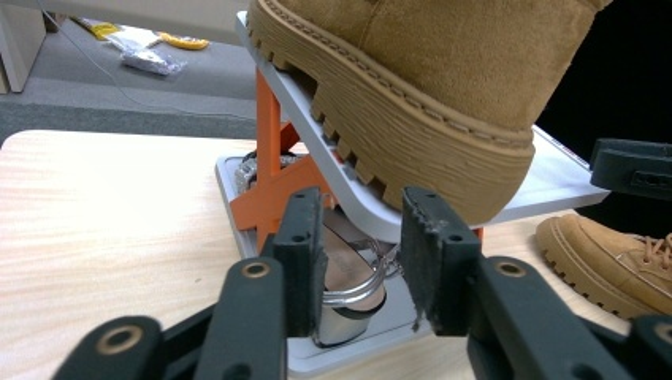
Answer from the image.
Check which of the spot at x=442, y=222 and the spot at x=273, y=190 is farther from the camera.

The spot at x=273, y=190.

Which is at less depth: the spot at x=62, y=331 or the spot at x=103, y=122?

The spot at x=62, y=331.

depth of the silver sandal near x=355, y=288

Approximately 220 mm.

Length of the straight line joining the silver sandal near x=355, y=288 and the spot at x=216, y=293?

Approximately 129 mm.

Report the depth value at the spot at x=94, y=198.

Approximately 310 mm.

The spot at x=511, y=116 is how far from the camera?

Approximately 135 mm.

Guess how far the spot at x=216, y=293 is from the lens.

Approximately 283 mm.

